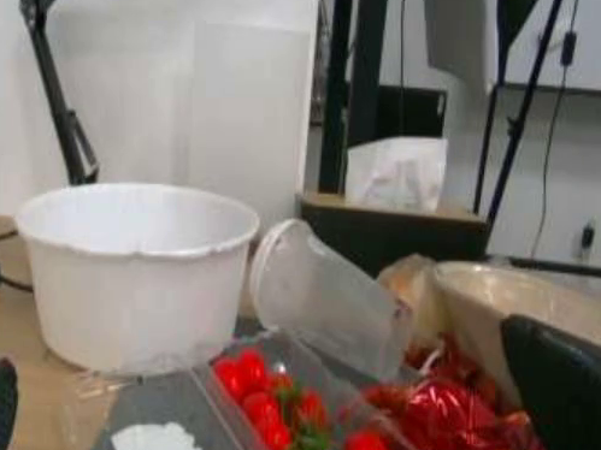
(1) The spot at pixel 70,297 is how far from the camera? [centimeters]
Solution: It's about 44.5cm away.
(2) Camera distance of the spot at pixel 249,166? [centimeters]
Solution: I'd estimate 77.7cm.
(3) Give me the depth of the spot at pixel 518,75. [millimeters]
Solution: Roughly 2593mm from the viewpoint.
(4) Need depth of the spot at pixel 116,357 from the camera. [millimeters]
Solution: Maybe 457mm.
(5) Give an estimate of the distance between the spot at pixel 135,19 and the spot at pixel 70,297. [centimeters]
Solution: Around 42.0cm.
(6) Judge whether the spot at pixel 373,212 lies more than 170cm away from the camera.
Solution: no
